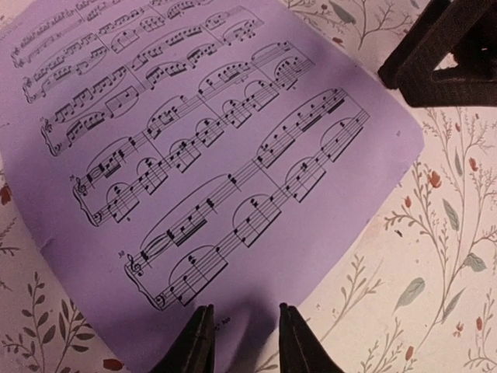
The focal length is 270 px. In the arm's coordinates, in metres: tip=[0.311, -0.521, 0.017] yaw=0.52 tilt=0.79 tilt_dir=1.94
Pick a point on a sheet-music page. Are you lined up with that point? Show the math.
Sheet-music page: at (200, 155)
Going straight down, the gripper lands at: (243, 312)
Offset right in the picture: about -0.020 m
Offset up in the picture: about 0.071 m
Picture right, in the arm's axes = (cos(yaw), sin(yaw)) = (cos(0.52), sin(0.52)) = (0.868, 0.497)
Picture up, in the arm's axes = (-sin(yaw), cos(yaw)) = (-0.497, 0.868)
Move = offset right * picture right + offset up * picture up = -0.020 * (0.868, 0.497) + 0.071 * (-0.497, 0.868) = (-0.053, 0.052) m
Target = tip + move = (0.311, -0.521) + (-0.053, 0.052) = (0.258, -0.469) m
Distance to move = sqrt((-0.053)^2 + 0.052^2) = 0.074 m
Lined up (within 0.02 m)? 0.074 >= 0.02, so no
